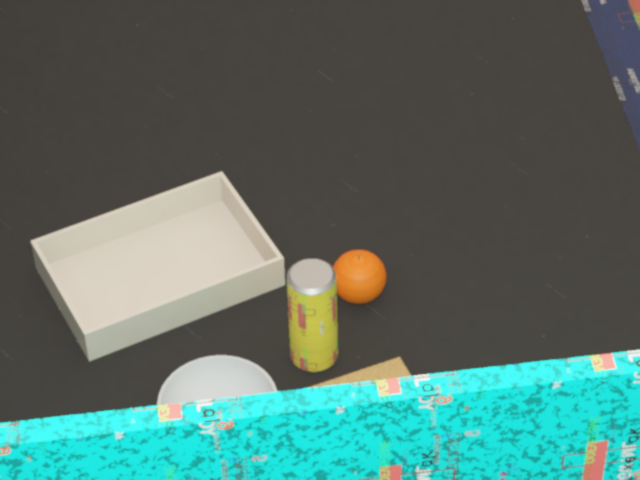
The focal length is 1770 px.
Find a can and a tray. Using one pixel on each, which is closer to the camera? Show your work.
Can: at (312, 314), depth ≈ 189.7 cm
Tray: at (157, 264), depth ≈ 208.7 cm
Depths: 189.7 < 208.7
Closer: can
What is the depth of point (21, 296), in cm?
205.9
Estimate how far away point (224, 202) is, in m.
2.15
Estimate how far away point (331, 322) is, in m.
1.92
